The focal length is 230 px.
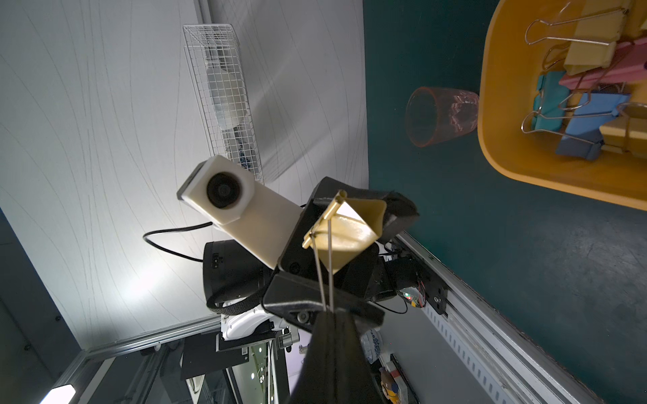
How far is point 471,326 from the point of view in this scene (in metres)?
0.368

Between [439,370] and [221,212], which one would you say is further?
[439,370]

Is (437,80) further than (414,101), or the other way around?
(437,80)

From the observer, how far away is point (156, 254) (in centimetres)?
63.2

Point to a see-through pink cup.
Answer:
(441,115)

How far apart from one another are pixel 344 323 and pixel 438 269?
1.343 feet

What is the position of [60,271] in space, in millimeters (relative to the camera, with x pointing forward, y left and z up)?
(587, 699, -181)

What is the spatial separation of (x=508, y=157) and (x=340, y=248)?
205 millimetres

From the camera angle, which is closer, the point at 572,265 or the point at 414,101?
the point at 572,265

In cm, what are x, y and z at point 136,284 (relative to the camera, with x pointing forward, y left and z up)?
(64.3, 55.1, -23.3)

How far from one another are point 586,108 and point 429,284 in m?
0.343

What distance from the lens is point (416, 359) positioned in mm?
562

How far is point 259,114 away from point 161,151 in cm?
25.7

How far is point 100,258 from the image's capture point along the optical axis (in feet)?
1.973

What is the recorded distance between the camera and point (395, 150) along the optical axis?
51.9 cm

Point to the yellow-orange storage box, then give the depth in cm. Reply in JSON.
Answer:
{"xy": [507, 164], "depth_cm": 22.1}

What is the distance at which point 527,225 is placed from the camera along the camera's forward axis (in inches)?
10.47

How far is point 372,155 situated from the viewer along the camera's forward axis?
63.3cm

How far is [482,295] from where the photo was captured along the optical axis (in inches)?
13.33
